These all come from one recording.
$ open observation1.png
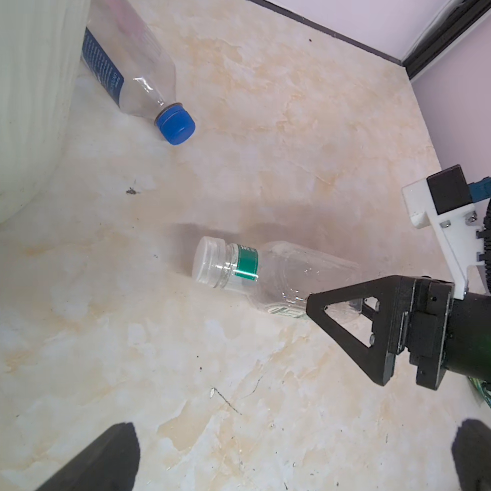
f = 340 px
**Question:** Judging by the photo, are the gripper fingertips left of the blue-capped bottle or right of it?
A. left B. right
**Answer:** B.

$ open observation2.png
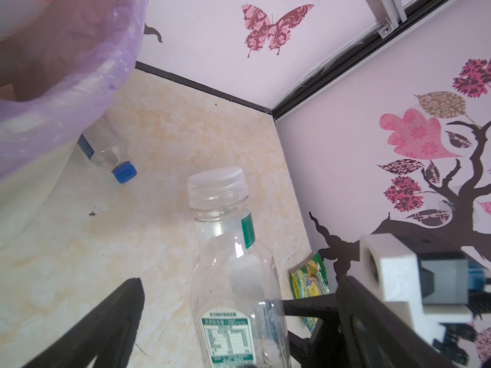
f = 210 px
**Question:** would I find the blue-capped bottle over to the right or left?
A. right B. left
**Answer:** B.

